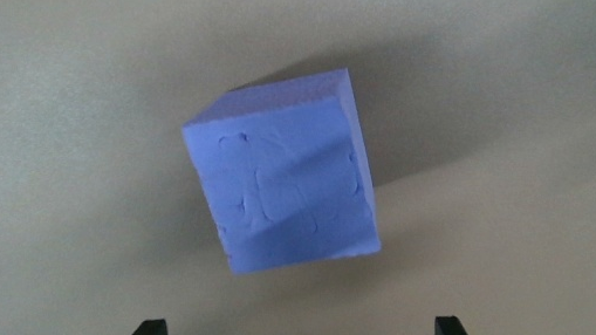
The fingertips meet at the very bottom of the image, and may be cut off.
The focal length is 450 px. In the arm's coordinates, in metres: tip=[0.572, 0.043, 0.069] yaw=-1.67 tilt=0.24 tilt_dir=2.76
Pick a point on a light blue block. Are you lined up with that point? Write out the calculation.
Light blue block: at (276, 148)
Where the gripper would land: (319, 230)
Offset right in the image ≈ -0.006 m
Offset up in the image ≈ 0.067 m
Image right, in the arm's axes = (cos(yaw), sin(yaw)) = (cos(-1.67), sin(-1.67)) = (-0.099, -0.995)
Image up, in the arm's axes = (-sin(yaw), cos(yaw)) = (0.995, -0.099)
Move = offset right × image right + offset up × image up = -0.006 × (-0.099, -0.995) + 0.067 × (0.995, -0.099) = (0.067, -0.001) m
Goal = tip + move = (0.572, 0.043) + (0.067, -0.001) = (0.639, 0.042) m
Distance to move = √(0.067² + (-0.001)²) = 0.067 m
Lined up (within 0.02 m)? 0.067 ≥ 0.02, so no
